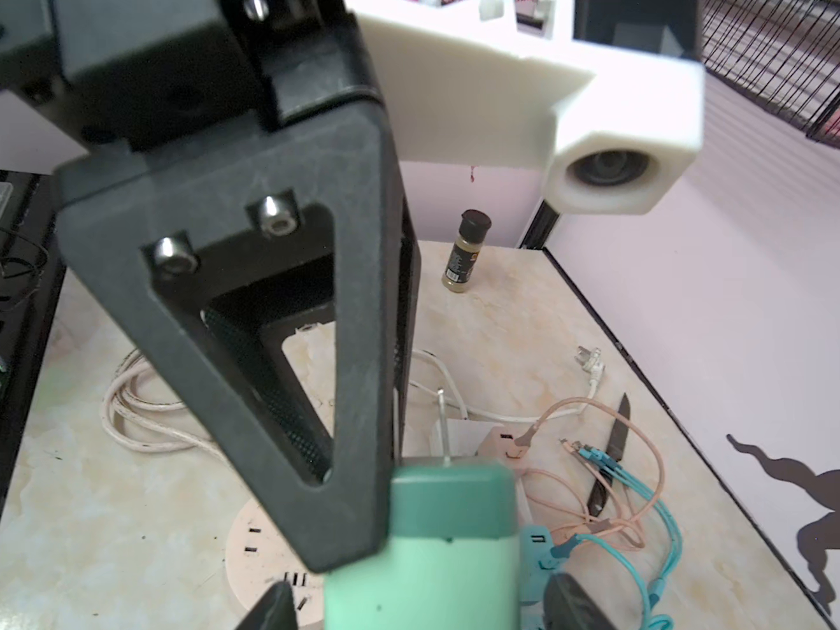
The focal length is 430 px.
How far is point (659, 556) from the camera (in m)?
0.438
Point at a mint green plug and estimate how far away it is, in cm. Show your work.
Location: (422, 606)
Edge pixels: (324, 588), (518, 588)
Apparent size = 518 − 324 = 194 px
Real size ≈ 3.7 cm
Depth = focal length × real size / apparent size = 430 × 3.7 / 194 = 8.2 cm
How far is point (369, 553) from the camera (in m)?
0.080
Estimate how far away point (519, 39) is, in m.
0.089
